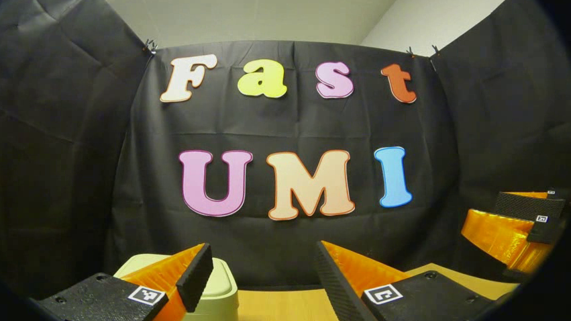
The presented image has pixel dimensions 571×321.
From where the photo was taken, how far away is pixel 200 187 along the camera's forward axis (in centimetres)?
77.2

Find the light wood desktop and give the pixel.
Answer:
(278, 318)

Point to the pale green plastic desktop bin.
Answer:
(207,318)

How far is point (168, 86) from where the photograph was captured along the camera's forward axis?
868 mm

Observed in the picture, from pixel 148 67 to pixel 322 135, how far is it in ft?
3.327

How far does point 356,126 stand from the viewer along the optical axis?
0.861 m

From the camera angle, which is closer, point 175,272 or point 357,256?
point 175,272

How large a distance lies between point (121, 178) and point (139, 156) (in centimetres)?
15.8

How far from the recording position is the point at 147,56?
2.843 ft

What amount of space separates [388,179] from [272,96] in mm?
637

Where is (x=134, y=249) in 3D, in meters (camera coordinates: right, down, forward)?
(-0.666, 0.491, 0.709)

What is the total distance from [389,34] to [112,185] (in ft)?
8.329

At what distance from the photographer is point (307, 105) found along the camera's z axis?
0.886 metres

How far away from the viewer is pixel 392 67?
93.8cm

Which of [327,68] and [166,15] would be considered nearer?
[327,68]

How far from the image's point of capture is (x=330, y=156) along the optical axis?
0.829 metres

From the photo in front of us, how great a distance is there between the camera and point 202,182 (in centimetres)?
77.5

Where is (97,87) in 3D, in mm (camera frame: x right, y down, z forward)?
(-770, -319, 563)

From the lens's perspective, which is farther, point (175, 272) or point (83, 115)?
point (83, 115)
